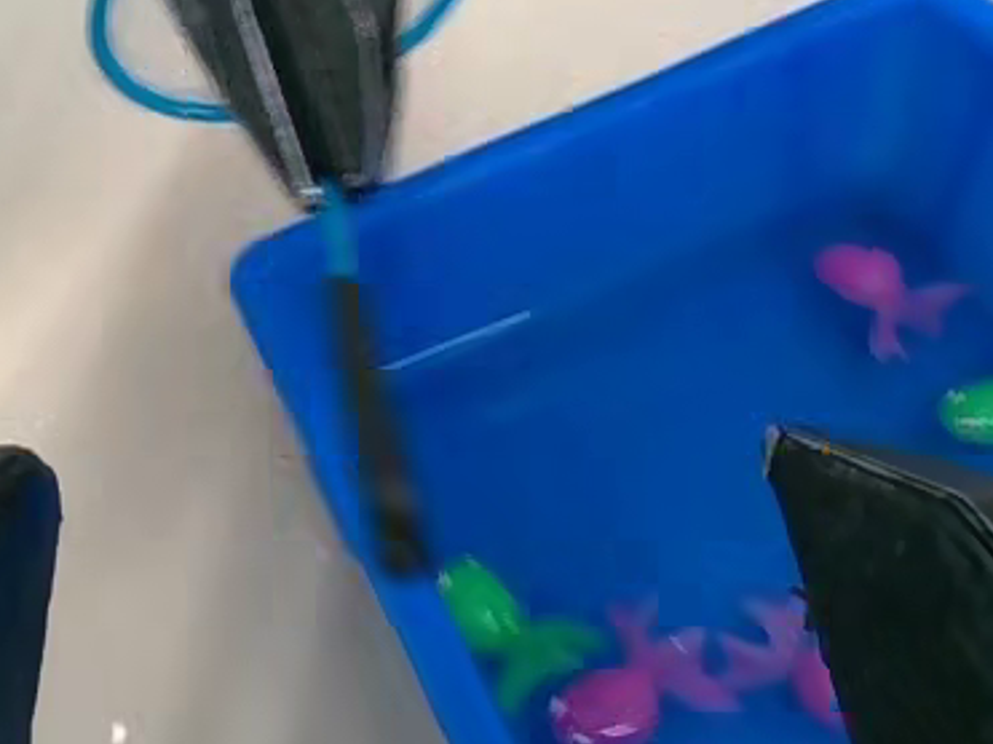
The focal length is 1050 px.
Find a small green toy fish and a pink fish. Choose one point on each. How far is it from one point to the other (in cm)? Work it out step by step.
Small green toy fish: pixel (533, 651), depth ≈ 22.3 cm
Pink fish: pixel (606, 713), depth ≈ 20.9 cm
Difference in the image plane ≈ 1.5 cm
Depth difference = 22.3 − 20.9 = 1.4 cm
Distance = √(difference in the image plane² + depth difference²) = √(1.5² + 1.4²) = 2.1 cm
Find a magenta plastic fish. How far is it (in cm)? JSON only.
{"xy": [790, 659], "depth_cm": 21.4}
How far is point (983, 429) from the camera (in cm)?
23.5
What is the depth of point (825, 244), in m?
0.281
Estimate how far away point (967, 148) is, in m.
0.250
